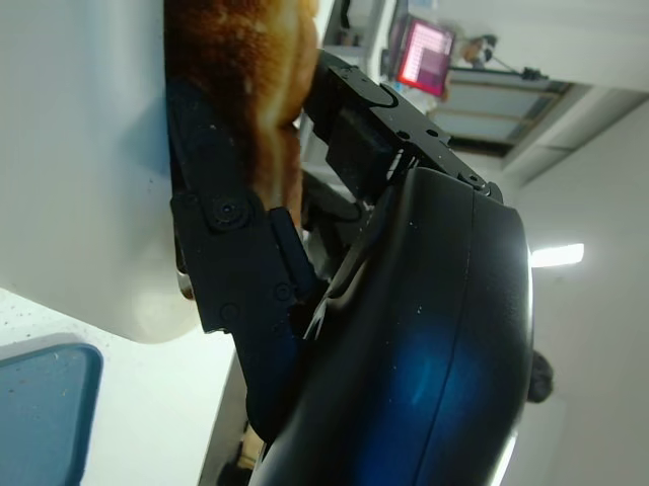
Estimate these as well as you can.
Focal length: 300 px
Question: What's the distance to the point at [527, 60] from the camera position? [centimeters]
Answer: 257.0 cm.

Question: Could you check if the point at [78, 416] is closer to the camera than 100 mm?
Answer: No.

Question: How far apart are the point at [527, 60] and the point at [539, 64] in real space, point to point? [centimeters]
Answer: 11.5 cm.

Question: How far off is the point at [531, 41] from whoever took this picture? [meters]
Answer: 2.375 m.

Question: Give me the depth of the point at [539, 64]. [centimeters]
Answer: 257.5 cm.

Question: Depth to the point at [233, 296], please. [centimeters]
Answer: 7.0 cm.

